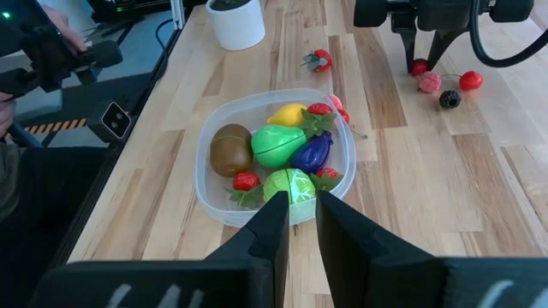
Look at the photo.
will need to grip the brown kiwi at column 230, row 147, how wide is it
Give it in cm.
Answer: Around 5 centimeters, I'd say.
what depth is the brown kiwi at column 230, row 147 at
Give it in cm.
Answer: It's roughly 31 centimeters from the lens.
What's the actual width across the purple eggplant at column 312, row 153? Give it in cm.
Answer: It measures about 3 centimeters.
